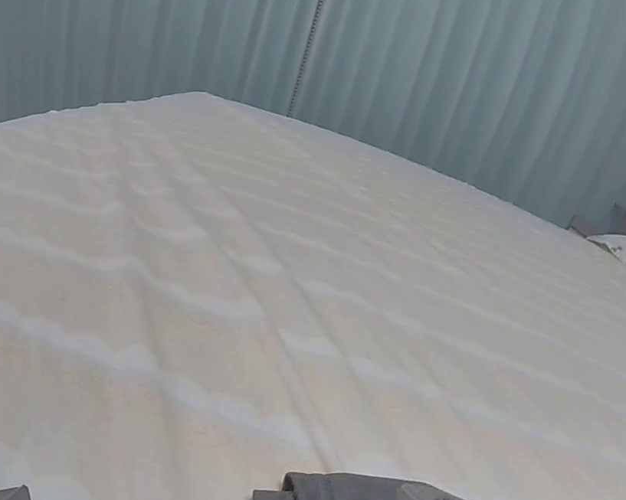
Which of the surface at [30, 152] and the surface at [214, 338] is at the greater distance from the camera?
The surface at [30, 152]
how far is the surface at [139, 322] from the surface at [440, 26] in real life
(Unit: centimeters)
154.7 centimetres
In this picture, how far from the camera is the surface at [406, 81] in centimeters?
145.0 centimetres
